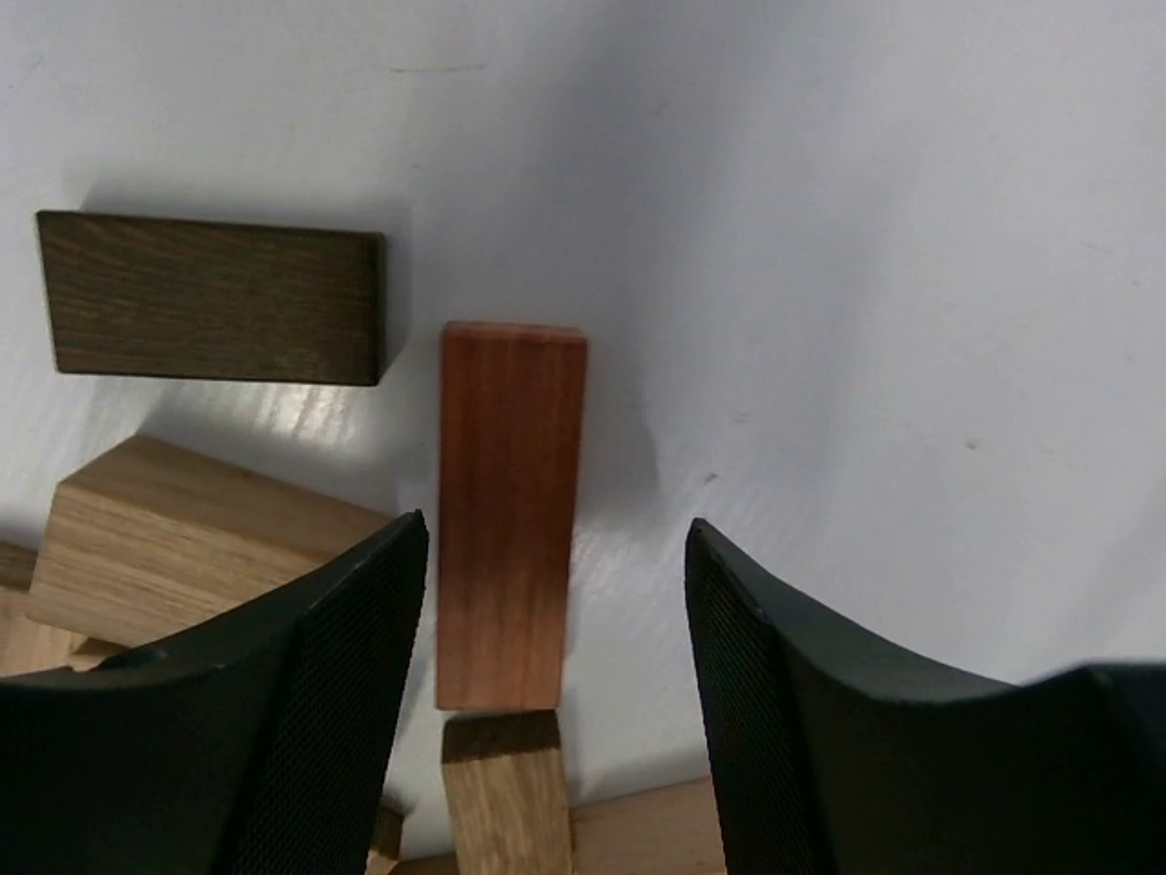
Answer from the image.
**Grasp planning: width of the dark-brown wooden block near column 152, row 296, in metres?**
0.029 m

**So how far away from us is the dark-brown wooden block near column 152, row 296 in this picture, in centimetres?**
13.1 cm

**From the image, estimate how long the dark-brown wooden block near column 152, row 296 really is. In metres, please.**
0.060 m

